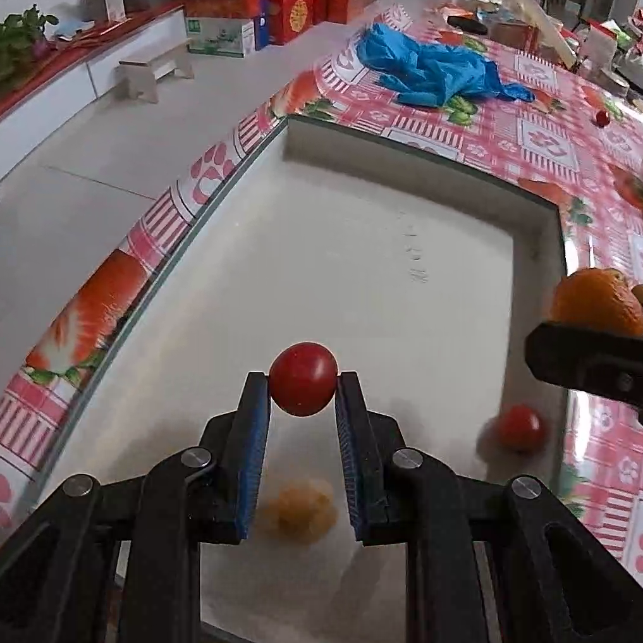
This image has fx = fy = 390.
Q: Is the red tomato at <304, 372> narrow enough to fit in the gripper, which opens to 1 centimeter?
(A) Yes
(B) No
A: (B)
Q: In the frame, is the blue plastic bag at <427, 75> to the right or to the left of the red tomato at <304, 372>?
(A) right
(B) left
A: (A)
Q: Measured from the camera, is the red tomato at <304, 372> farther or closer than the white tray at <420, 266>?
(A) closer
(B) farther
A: (A)
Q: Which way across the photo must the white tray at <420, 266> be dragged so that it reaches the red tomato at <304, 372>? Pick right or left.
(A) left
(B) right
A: (A)
